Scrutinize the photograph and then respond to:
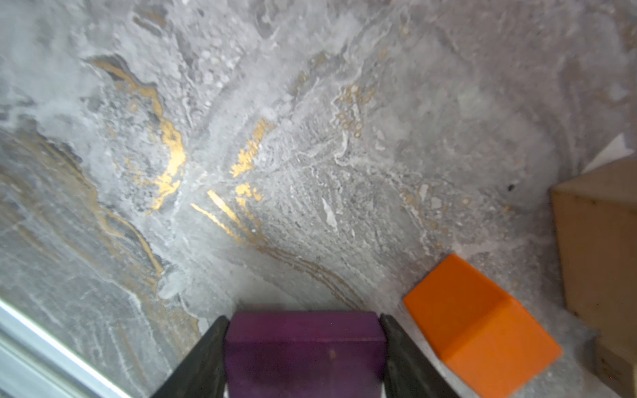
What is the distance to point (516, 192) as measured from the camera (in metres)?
0.10

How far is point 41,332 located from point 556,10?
0.761 feet

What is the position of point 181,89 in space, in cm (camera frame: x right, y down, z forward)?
(-4.8, -3.6, 7.9)

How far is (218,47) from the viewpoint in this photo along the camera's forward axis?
7.7 centimetres

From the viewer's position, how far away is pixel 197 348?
7.4 centimetres

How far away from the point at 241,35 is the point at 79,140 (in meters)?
0.07

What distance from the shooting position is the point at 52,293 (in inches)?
3.61

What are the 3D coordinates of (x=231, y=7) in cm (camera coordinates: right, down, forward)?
(-2.9, -5.9, 7.5)

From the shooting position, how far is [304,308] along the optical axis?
0.333ft

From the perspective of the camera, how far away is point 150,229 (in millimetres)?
89

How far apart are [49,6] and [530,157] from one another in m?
0.18

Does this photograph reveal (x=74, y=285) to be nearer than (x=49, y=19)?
No

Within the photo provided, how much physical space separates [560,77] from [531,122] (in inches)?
0.64

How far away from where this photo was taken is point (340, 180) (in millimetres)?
90

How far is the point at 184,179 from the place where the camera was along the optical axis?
8.6cm
